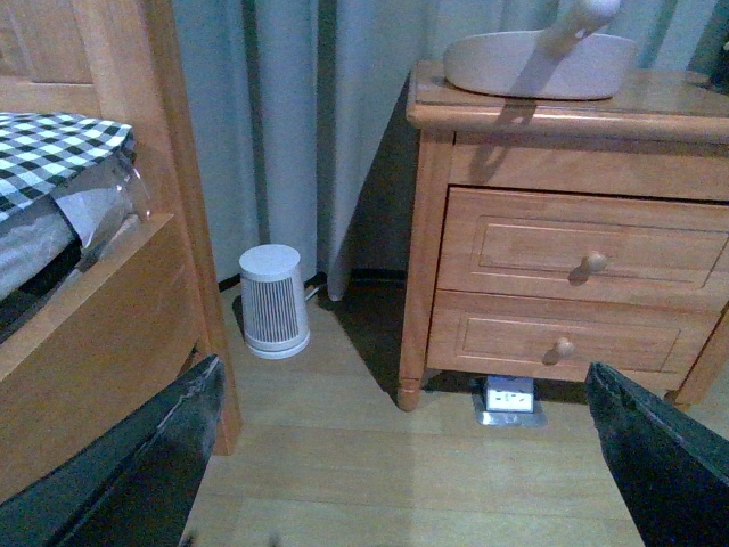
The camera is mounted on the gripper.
Looking at the small white fan heater located at (275,301) and the dustpan located at (543,59), the camera sits closer to the dustpan.
Pixel (72,230) has a depth from the camera of 14 inches.
A string stretched from the small white fan heater located at (275,301) to the dustpan located at (543,59) would measure 22 inches.
In camera coordinates, pixel (343,228) has a depth of 34 inches.
The depth of the floor socket plate located at (509,399) is 29 inches.
